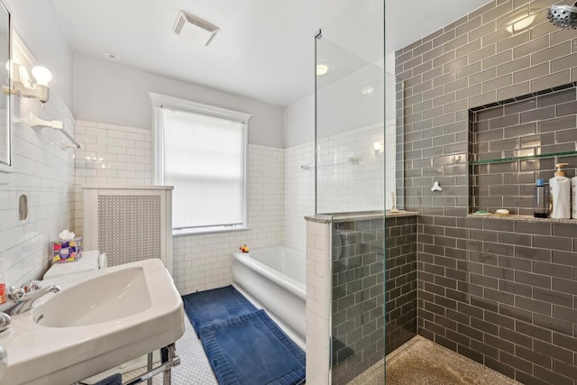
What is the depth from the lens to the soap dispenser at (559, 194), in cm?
139.8
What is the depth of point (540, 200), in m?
1.464
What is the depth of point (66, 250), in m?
1.647
